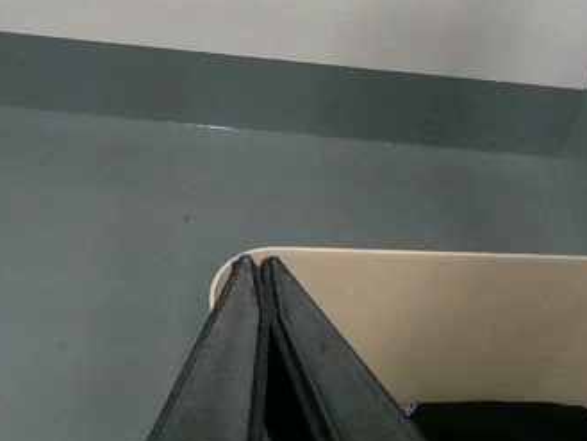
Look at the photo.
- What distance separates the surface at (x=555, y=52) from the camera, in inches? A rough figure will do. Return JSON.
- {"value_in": 39}
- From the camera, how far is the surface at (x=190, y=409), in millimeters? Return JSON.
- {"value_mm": 70}
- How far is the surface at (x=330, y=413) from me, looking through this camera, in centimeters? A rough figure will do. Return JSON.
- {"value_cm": 7}
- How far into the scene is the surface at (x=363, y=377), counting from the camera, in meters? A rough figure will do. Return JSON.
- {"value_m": 0.08}
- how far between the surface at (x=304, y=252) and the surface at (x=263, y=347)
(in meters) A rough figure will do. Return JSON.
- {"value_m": 0.44}
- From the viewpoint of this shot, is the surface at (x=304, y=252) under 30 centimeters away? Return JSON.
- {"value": false}
